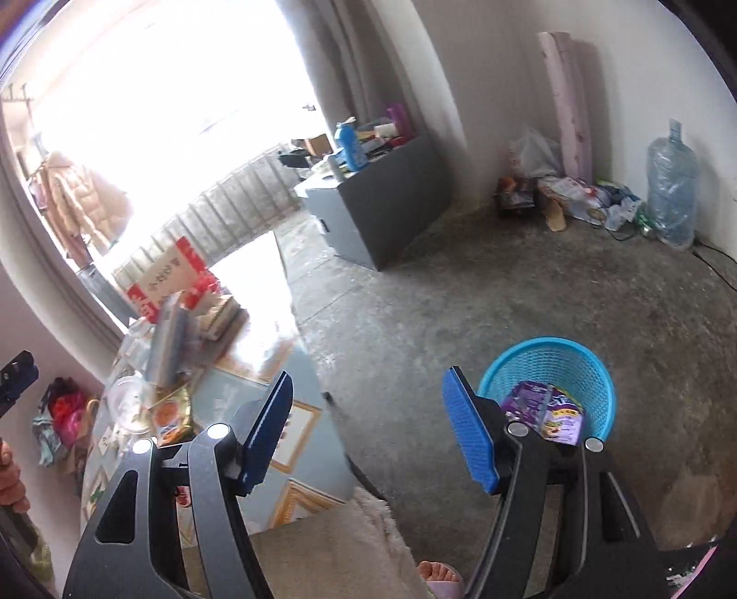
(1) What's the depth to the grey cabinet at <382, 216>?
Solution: about 109.3 cm
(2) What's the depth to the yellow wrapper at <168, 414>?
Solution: about 29.6 cm
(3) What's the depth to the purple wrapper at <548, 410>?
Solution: about 41.1 cm
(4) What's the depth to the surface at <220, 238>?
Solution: about 221.9 cm
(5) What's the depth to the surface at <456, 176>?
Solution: about 123.9 cm
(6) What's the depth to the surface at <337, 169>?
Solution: about 93.4 cm
